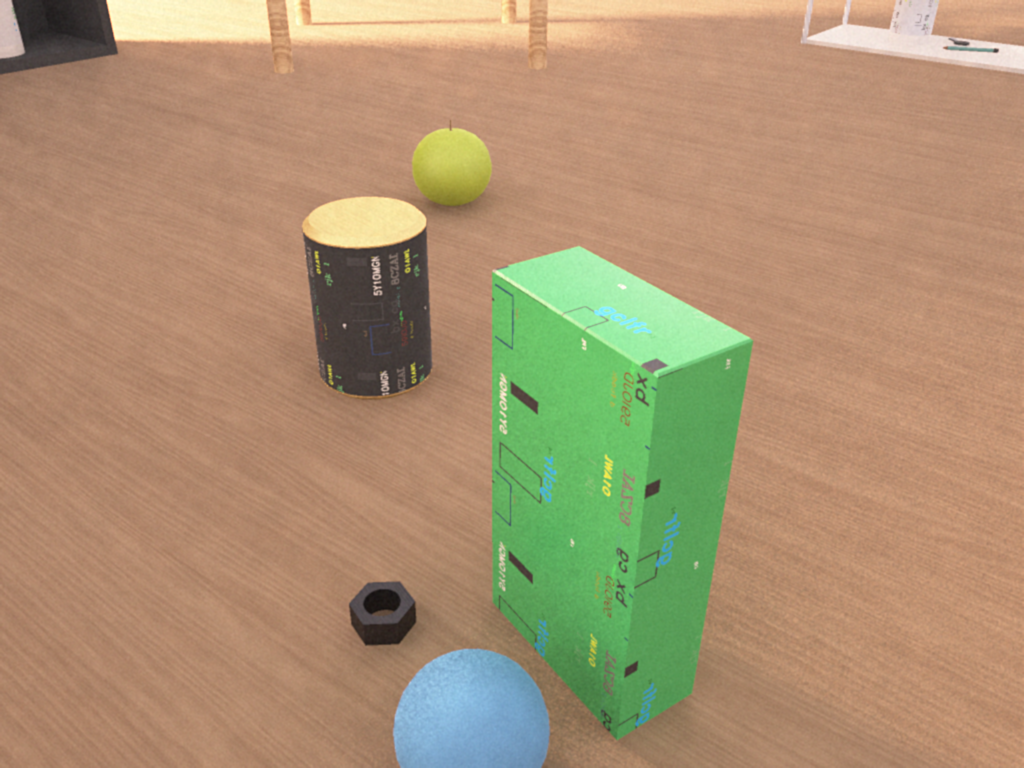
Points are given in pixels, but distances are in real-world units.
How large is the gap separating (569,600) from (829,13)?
1789mm

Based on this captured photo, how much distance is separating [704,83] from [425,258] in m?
0.893

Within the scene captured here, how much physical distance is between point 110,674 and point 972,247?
29.39 inches

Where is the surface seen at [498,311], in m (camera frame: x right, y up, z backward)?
(-0.005, 0.027, -0.334)

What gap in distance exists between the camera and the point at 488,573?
43.6 cm

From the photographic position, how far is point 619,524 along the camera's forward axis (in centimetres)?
30.8

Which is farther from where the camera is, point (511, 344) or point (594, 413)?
point (511, 344)

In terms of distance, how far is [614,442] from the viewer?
11.64 inches

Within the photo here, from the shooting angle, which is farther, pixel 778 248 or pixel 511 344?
pixel 778 248

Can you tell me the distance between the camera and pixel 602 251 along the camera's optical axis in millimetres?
772

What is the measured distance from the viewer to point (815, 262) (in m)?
0.756

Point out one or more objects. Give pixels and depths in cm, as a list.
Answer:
- nut [387,624]: 39.0 cm

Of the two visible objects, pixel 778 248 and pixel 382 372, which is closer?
pixel 382 372

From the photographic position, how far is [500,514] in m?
0.384

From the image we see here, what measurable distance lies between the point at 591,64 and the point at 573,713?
120.7 centimetres

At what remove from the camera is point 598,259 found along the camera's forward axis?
1.108 feet

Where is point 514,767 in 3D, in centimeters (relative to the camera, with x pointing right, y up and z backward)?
(0.1, -13.0, -30.3)

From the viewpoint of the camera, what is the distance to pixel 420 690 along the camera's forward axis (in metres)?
0.314
